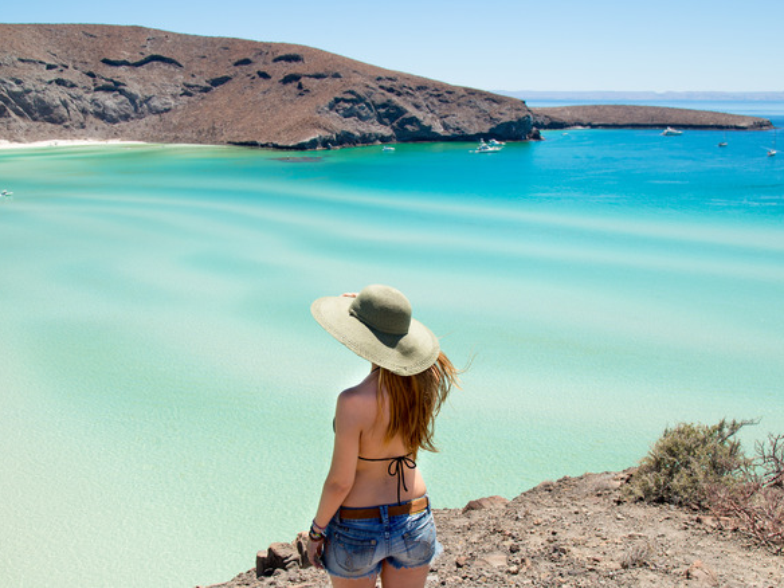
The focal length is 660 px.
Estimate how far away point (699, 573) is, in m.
3.227
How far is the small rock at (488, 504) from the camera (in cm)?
505.5
